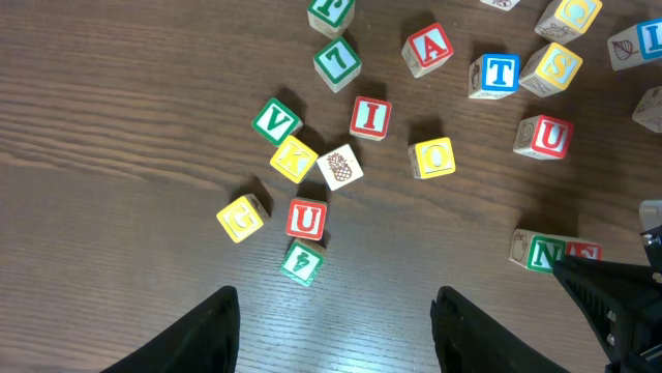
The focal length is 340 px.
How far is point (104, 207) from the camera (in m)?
0.32
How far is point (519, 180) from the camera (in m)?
0.31
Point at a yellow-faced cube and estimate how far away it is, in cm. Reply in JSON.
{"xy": [430, 153], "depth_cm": 27.8}
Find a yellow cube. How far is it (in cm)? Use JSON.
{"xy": [242, 218], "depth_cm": 28.2}
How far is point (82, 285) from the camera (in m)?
0.32
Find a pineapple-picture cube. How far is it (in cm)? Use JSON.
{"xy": [338, 165], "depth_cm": 27.9}
